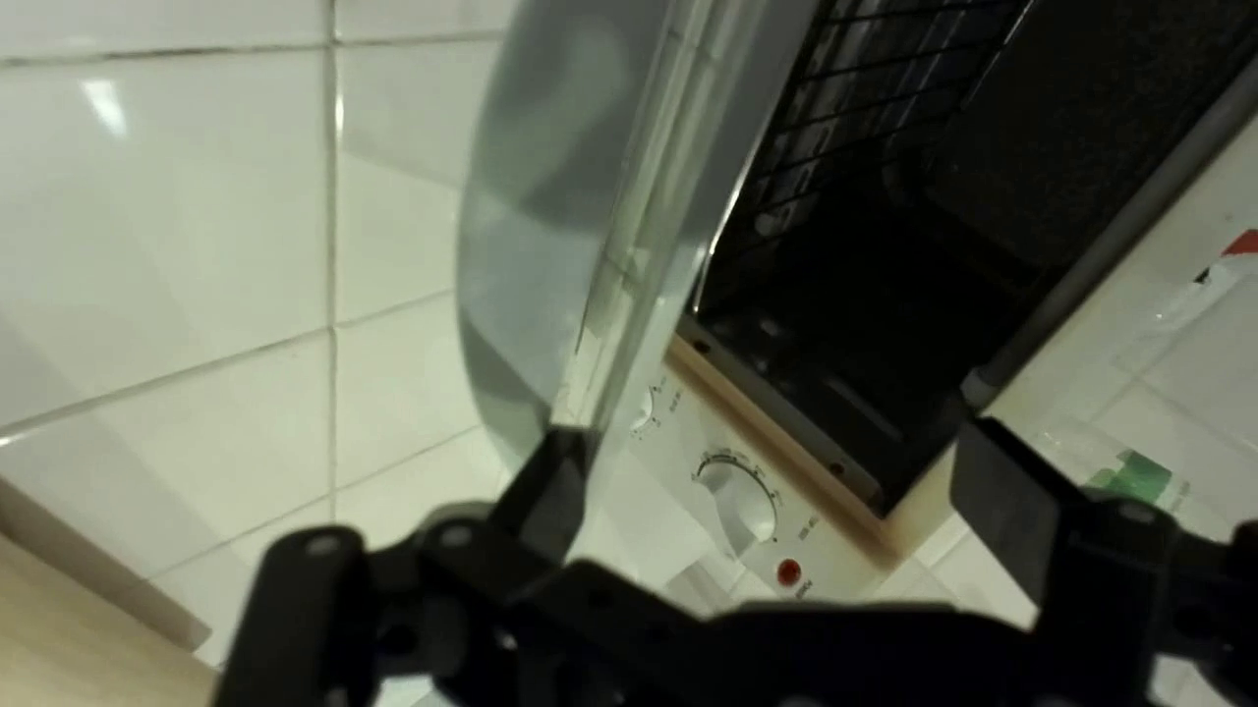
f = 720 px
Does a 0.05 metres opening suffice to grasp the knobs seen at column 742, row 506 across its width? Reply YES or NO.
YES
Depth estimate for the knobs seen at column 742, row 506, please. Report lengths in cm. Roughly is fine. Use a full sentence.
In camera coordinates, the knobs seen at column 742, row 506 has a depth of 30 centimetres.
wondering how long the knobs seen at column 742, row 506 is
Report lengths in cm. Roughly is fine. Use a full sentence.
Measured end to end, the knobs seen at column 742, row 506 is approximately 4 centimetres.
